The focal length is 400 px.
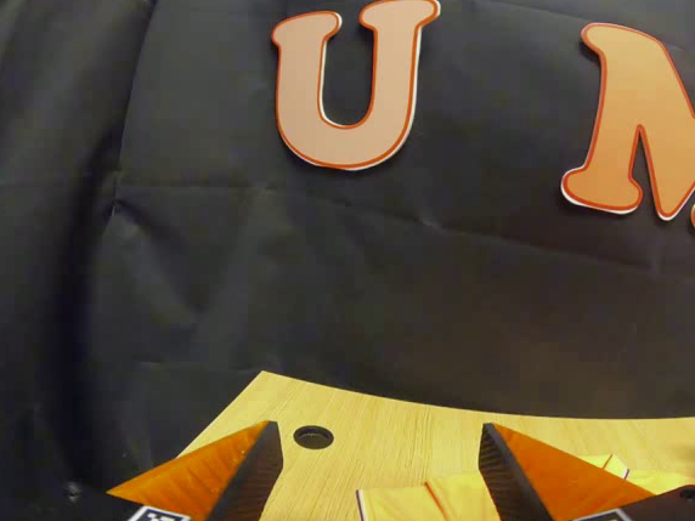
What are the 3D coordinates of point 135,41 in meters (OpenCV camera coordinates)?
(-0.404, -0.452, 0.530)

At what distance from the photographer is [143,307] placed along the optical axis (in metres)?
0.65

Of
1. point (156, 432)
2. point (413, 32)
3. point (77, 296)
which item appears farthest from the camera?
point (156, 432)

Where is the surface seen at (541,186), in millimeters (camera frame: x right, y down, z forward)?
(260, -115, 469)

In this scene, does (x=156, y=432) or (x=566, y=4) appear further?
(x=156, y=432)

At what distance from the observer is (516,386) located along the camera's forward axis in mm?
530

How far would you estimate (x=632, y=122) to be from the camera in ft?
1.32

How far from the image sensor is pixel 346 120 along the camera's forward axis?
1.884 ft

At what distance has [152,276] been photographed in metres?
0.65

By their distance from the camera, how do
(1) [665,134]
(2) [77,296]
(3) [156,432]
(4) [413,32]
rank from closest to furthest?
1. (1) [665,134]
2. (4) [413,32]
3. (2) [77,296]
4. (3) [156,432]

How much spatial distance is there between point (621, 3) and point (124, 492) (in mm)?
775

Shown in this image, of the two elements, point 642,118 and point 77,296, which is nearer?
point 642,118

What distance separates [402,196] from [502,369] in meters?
0.33

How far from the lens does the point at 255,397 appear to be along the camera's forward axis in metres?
0.55

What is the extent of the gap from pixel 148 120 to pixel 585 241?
0.73m

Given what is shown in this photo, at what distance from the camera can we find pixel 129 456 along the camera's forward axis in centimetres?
65.0

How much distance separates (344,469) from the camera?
40.4 centimetres

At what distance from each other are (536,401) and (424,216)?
37.7 cm

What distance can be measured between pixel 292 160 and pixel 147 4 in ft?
1.60

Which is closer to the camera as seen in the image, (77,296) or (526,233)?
(526,233)

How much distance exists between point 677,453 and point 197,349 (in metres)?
0.86

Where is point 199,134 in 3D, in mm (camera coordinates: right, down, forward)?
(-258, -244, 604)

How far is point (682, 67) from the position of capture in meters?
0.35
